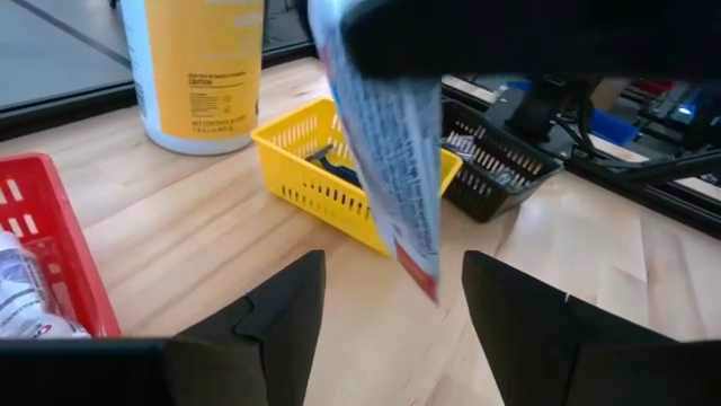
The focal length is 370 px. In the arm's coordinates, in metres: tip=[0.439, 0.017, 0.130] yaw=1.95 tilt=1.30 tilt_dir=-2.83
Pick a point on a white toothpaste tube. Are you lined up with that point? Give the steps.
White toothpaste tube: pixel (389, 148)
Spot straight below the gripper: (397, 270)
Offset right in the picture ≈ -0.015 m
Offset up in the picture ≈ -0.004 m
Picture right, in the arm's axes = (cos(yaw), sin(yaw)) = (cos(1.95), sin(1.95)) = (-0.370, 0.929)
Picture up, in the arm's axes = (-sin(yaw), cos(yaw)) = (-0.929, -0.370)
Move = offset right * picture right + offset up * picture up = -0.015 * (-0.370, 0.929) + (-0.004) * (-0.929, -0.370) = (0.009, -0.012) m
Goal = tip + move = (0.439, 0.017) + (0.009, -0.012) = (0.448, 0.005) m
Length of the move = sqrt(0.009^2 + (-0.012)^2) = 0.015 m
Lined up (within 0.02 m)? 0.015 < 0.02, so yes
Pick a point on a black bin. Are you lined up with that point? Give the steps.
Black bin: pixel (496, 158)
Spot straight below the gripper: (397, 270)
Offset right in the picture ≈ 0.167 m
Offset up in the picture ≈ 0.296 m
Picture right, in the arm's axes = (cos(yaw), sin(yaw)) = (cos(1.95), sin(1.95)) = (-0.370, 0.929)
Picture up, in the arm's axes = (-sin(yaw), cos(yaw)) = (-0.929, -0.370)
Move = offset right * picture right + offset up * picture up = 0.167 * (-0.370, 0.929) + 0.296 * (-0.929, -0.370) = (-0.337, 0.046) m
Goal = tip + move = (0.439, 0.017) + (-0.337, 0.046) = (0.102, 0.063) m
Length of the move = sqrt((-0.337)^2 + 0.046^2) = 0.340 m
Lined up (within 0.02 m)? 0.340 >= 0.02, so no
